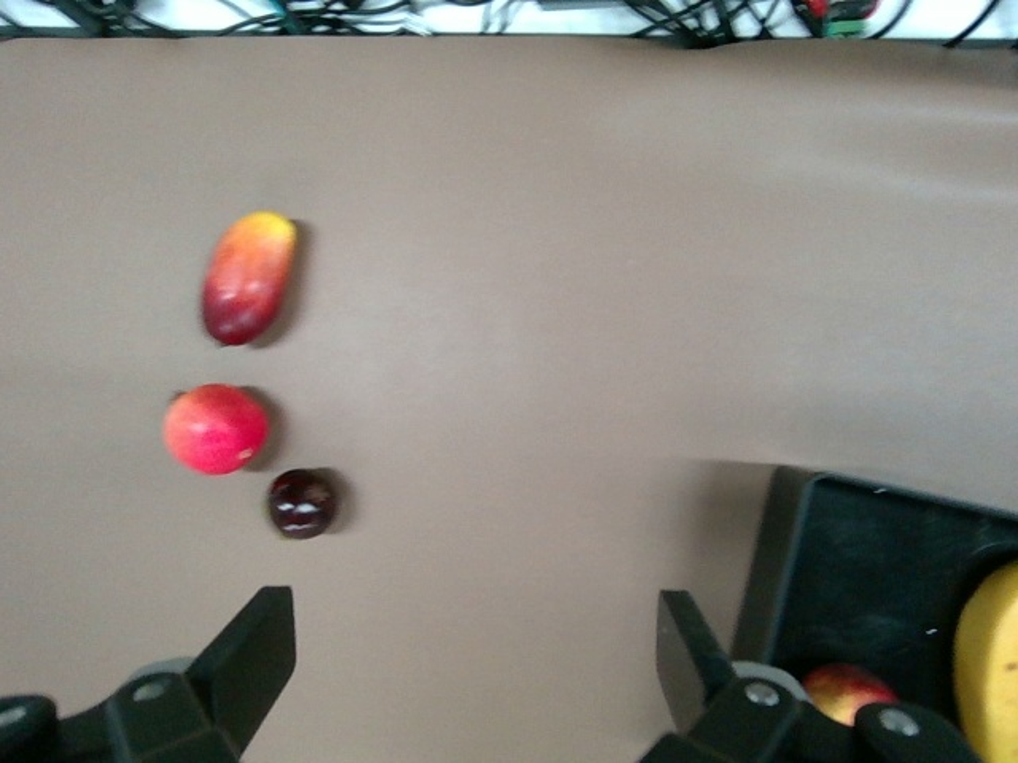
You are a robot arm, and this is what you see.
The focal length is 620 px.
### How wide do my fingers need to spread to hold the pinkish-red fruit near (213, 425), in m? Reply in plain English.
I'd say 0.077 meters.

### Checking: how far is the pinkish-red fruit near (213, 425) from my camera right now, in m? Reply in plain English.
Approximately 0.504 meters.

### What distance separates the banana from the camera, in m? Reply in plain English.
The depth is 0.459 meters.

